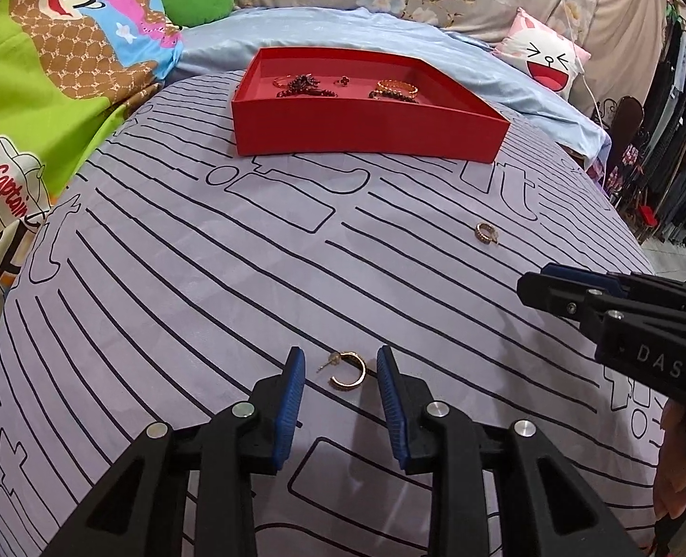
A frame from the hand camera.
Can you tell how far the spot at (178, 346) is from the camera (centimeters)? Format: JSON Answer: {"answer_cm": 12.2}
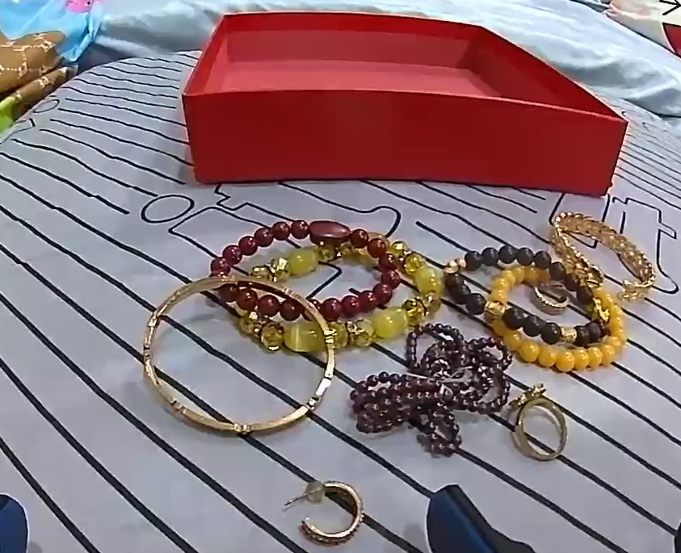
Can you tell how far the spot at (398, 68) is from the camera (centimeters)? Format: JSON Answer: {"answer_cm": 42.8}
